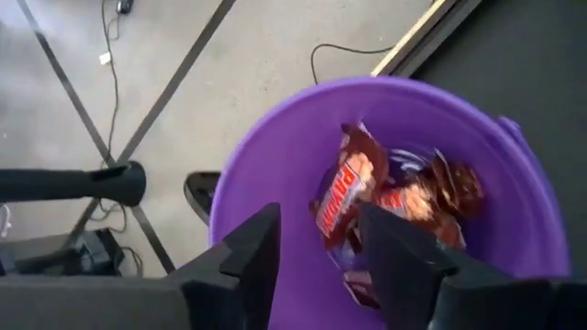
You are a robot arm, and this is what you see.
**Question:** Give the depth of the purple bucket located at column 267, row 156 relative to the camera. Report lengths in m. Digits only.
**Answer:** 0.15

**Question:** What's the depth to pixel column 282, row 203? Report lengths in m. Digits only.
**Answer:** 0.17

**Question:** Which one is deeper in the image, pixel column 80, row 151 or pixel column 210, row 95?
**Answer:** pixel column 80, row 151

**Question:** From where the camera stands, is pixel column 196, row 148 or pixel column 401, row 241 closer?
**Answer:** pixel column 401, row 241

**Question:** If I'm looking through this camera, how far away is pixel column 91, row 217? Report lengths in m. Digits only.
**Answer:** 1.90

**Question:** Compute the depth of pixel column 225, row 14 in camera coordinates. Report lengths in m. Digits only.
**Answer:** 1.42

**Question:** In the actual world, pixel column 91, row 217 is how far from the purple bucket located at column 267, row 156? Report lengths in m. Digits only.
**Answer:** 2.21

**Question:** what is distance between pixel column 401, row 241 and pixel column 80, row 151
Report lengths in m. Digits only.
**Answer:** 2.42

